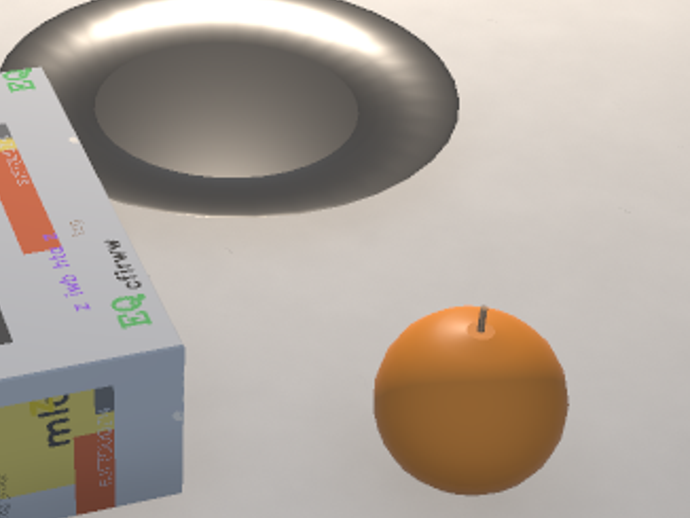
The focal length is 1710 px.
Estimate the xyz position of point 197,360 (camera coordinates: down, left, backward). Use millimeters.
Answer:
(41, 59, -682)

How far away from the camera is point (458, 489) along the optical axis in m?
0.608

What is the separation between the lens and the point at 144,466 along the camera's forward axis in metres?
0.604

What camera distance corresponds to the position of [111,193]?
0.749 meters

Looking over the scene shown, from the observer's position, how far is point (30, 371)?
56.2 centimetres

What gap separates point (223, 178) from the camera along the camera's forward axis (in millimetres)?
782

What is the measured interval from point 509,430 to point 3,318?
0.178m

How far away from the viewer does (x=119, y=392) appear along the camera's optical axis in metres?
0.579

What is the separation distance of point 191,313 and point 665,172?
0.250m

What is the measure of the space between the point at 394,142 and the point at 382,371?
0.692 ft

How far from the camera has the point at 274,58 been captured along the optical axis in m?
0.877

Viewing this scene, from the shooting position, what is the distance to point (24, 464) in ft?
1.907

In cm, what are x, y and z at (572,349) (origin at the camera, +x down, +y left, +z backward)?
(3.7, -9.2, -70.5)
